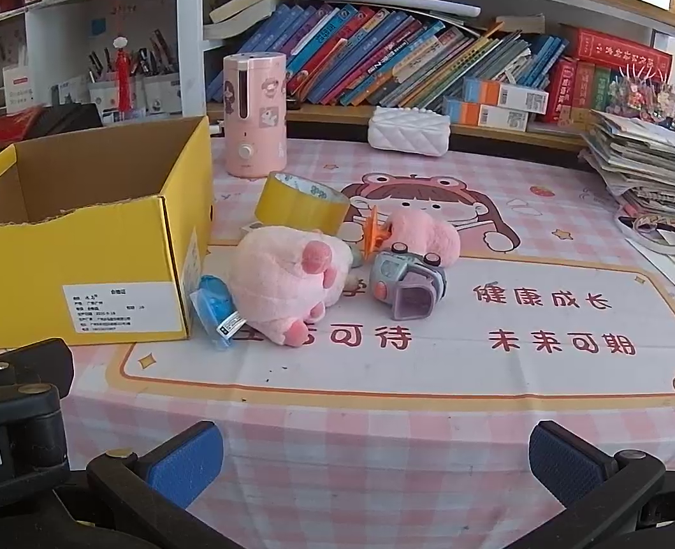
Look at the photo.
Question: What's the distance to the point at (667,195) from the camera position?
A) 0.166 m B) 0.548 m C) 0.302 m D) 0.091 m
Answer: B

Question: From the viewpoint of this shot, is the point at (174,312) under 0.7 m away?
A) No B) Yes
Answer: B

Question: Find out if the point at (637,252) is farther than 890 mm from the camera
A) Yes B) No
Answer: B

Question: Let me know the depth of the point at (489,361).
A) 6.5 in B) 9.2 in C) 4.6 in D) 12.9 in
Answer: D

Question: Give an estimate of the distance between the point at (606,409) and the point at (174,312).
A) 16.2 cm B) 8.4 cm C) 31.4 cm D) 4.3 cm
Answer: C

